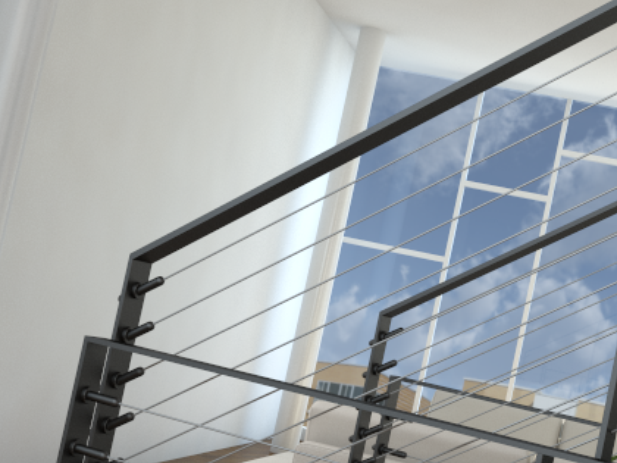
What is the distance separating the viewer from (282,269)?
7319mm

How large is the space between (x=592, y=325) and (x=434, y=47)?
1958 millimetres

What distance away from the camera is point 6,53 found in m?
3.18

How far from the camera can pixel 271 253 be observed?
276 inches

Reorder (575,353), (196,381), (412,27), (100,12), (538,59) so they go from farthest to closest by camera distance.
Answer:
(575,353) → (412,27) → (196,381) → (100,12) → (538,59)

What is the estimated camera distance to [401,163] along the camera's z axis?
8.19m

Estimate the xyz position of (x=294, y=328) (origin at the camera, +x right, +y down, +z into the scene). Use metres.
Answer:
(-0.08, 0.59, 7.88)

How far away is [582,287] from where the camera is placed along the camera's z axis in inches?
310

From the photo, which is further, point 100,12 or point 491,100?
point 491,100

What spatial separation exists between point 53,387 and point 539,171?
167 inches

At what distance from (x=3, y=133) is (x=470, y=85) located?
174 centimetres

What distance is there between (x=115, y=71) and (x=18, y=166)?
137 centimetres

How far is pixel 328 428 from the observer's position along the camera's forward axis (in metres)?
3.65

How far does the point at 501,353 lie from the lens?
7.94 m

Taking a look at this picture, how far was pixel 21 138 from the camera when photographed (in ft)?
10.5

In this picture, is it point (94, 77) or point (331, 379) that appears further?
point (331, 379)

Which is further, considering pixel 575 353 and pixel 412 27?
pixel 575 353

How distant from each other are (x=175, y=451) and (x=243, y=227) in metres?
1.14

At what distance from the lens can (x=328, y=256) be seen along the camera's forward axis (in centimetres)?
715

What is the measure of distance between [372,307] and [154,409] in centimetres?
272

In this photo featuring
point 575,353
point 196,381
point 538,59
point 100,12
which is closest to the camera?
point 538,59

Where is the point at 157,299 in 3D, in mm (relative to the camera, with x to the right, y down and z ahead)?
(-619, 280, 5406)

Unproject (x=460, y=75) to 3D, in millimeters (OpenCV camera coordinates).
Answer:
(939, -959, 8005)
